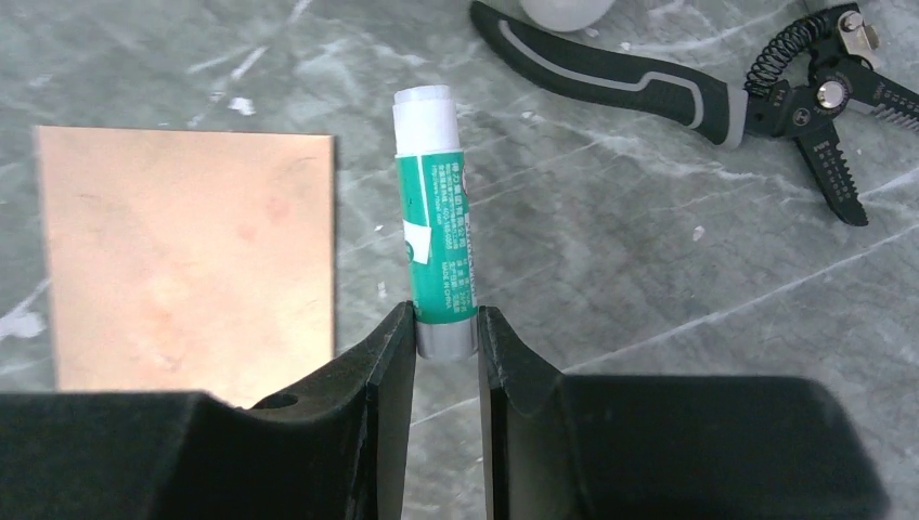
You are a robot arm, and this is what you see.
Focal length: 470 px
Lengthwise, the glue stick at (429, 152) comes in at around 7.7 cm.
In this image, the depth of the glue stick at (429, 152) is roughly 12.6 cm.
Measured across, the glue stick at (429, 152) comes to 1.9 cm.
